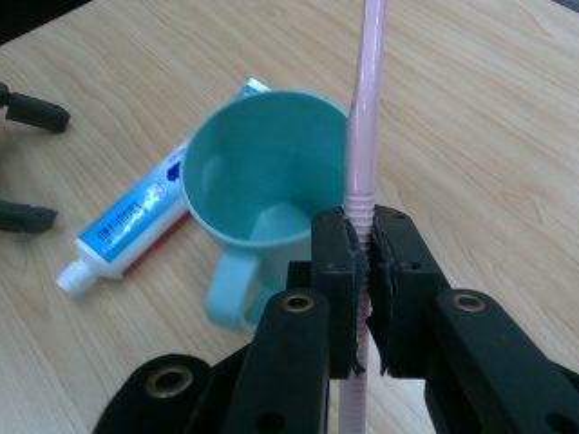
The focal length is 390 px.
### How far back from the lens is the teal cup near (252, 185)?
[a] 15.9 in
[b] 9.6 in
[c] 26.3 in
[b]

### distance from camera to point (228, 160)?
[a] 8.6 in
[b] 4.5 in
[a]

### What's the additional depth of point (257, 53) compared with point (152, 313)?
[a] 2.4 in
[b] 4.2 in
[b]

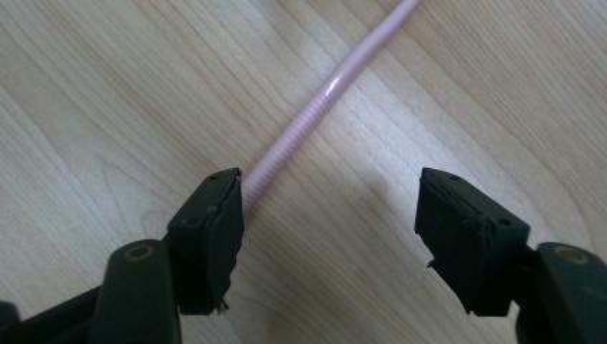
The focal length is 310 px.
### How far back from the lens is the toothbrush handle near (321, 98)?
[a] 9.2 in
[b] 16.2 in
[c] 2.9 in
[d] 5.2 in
[d]

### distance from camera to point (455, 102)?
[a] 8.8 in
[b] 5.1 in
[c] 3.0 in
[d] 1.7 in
[b]

